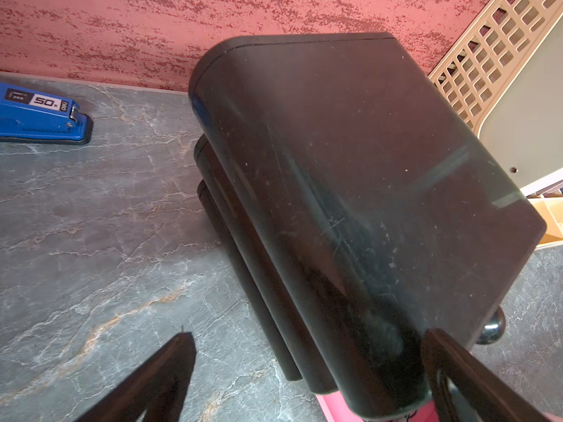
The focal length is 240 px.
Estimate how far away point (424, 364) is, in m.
0.09
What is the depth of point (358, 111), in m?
0.15
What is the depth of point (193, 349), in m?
0.10
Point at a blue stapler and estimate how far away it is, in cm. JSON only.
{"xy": [30, 108], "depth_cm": 22.2}
